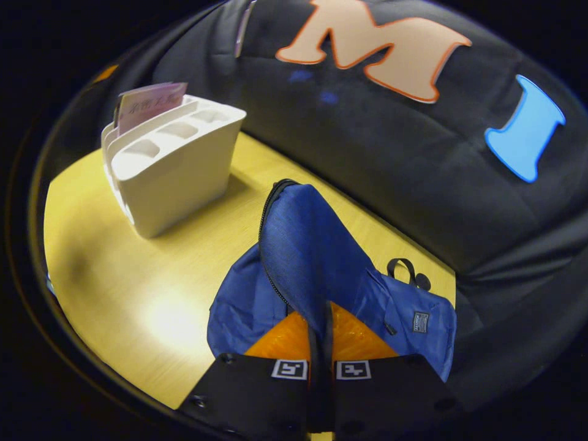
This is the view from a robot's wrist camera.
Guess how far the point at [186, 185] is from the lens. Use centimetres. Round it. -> The camera is 29 centimetres from the point at [186, 185].
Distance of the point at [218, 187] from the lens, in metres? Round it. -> Its depth is about 0.37 metres.
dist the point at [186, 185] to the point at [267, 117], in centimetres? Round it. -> Roughly 33 centimetres in a straight line.
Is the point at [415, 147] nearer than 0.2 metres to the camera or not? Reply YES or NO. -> NO
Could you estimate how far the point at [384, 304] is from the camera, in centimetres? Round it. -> It's 25 centimetres away.
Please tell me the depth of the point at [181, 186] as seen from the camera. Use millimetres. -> Its depth is about 276 millimetres.
